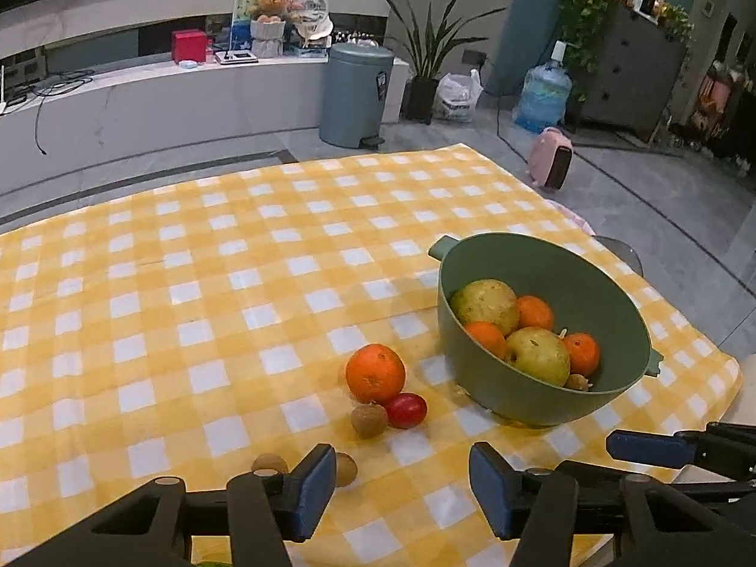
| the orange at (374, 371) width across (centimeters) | 5 |
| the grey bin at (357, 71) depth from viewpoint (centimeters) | 143 |
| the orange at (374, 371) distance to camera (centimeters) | 34 |
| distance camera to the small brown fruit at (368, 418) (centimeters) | 32 |
